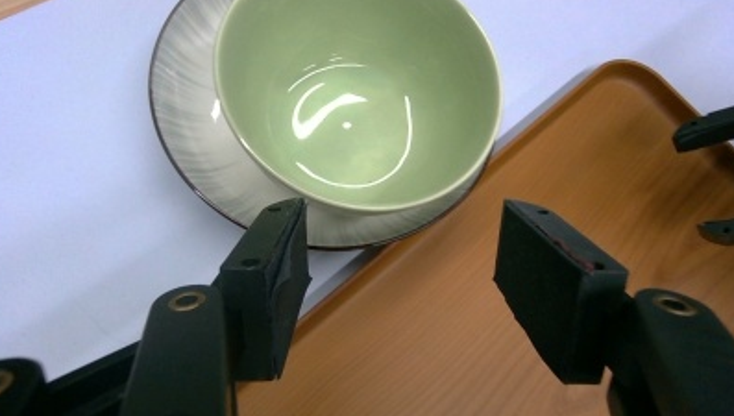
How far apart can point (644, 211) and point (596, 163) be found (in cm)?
4.2

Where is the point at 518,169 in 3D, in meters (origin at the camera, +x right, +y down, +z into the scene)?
(0.093, -0.024, 0.245)

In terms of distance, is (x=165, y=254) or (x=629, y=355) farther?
(x=165, y=254)

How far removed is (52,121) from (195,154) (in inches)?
3.38

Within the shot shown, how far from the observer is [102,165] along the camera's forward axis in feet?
0.686

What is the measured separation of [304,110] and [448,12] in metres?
0.092

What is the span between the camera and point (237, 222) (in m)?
0.179

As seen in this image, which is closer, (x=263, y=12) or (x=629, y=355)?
(x=629, y=355)

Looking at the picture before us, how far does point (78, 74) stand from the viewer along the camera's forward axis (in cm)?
22.1

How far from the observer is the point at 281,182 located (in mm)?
149

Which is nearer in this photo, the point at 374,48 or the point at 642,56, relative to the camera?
the point at 374,48

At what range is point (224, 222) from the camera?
0.211 metres

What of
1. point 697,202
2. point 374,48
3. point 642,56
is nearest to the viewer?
point 374,48

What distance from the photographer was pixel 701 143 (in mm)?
224

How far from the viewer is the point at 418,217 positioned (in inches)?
7.92

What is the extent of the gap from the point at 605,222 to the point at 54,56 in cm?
33.6

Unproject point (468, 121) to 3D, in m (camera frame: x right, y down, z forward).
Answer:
(0.048, -0.041, 0.189)

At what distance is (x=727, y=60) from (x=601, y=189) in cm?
17.7

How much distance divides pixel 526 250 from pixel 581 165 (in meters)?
0.199

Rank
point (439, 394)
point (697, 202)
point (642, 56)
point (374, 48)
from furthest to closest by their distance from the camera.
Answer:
point (642, 56), point (697, 202), point (374, 48), point (439, 394)

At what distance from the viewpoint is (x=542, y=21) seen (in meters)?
0.290

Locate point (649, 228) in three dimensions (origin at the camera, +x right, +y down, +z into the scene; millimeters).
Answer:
(177, 13, 249)

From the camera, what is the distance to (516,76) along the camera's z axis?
271 millimetres
